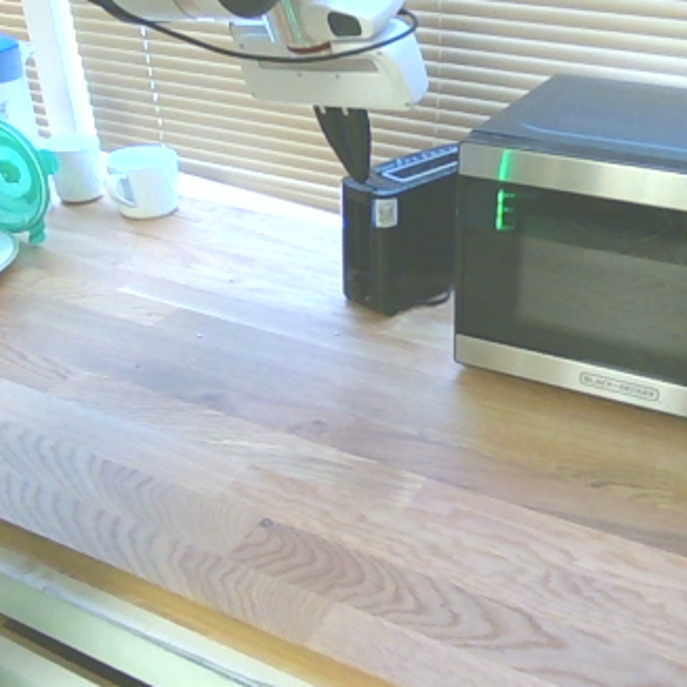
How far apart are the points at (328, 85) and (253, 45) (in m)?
0.084
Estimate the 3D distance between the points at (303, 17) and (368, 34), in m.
0.059
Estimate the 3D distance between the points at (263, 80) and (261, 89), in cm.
1.2
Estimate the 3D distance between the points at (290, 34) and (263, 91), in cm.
11.4
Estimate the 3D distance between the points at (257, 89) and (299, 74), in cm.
6.3
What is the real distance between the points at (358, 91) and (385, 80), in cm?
3.6
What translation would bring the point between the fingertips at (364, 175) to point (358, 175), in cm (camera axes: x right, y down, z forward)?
-0.6, 0.2, -0.9
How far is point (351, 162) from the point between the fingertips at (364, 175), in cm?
2.5
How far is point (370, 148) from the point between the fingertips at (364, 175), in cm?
3.5
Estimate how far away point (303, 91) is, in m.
0.809
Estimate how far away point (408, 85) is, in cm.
74.5
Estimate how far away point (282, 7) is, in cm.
71.3
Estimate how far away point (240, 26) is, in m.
0.797
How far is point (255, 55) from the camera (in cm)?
80.5
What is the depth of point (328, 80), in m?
0.786
